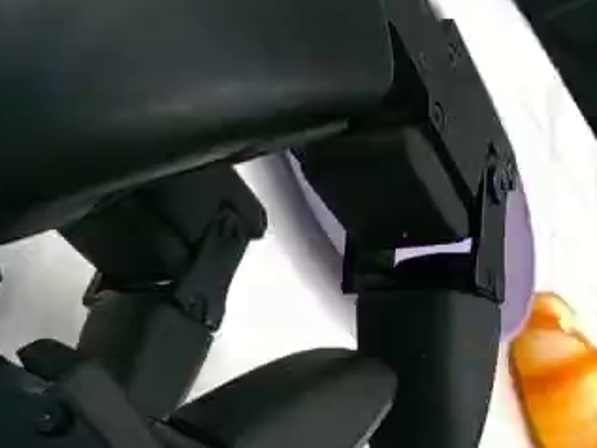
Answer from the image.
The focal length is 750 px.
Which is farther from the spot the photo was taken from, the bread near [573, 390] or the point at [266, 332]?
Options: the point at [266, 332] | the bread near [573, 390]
the bread near [573, 390]
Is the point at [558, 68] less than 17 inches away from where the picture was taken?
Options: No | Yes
No
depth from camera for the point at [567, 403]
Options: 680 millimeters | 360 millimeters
360 millimeters
